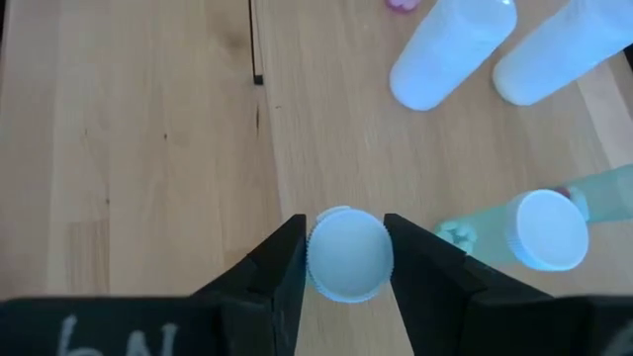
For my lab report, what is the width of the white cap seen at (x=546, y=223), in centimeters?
About 2.6 cm across.
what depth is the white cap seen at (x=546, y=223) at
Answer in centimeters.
10.5 cm.
